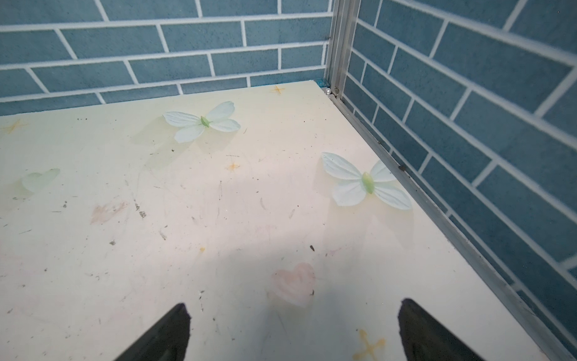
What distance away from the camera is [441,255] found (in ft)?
0.623

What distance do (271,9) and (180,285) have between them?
1.299 ft

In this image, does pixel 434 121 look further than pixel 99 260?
Yes

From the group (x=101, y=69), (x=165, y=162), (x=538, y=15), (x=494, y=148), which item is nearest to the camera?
(x=538, y=15)

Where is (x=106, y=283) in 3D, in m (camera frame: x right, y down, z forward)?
(-0.146, 0.078, 0.168)

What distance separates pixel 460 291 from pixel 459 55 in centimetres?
22.2

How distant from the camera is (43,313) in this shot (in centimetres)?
15.3

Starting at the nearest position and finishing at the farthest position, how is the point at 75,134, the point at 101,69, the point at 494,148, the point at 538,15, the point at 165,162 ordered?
the point at 538,15 → the point at 494,148 → the point at 165,162 → the point at 75,134 → the point at 101,69

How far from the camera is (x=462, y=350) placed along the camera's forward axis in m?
0.063

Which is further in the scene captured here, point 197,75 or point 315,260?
point 197,75

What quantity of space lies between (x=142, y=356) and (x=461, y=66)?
1.070 ft

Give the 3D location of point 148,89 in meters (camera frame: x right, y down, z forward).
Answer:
(-0.246, -0.147, 0.381)

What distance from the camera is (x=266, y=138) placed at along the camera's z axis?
29.7cm

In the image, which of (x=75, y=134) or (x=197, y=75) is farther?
(x=197, y=75)

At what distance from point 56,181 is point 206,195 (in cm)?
16.9

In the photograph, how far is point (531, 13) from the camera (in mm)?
173

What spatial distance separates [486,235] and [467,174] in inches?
2.59

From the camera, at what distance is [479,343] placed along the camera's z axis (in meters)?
0.146

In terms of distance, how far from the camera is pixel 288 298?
0.163 meters

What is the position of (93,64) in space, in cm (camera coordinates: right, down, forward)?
(-29.9, -16.5, 33.7)

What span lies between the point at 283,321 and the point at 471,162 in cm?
25.1

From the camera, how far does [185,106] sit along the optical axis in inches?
13.63

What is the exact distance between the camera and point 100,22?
310 mm
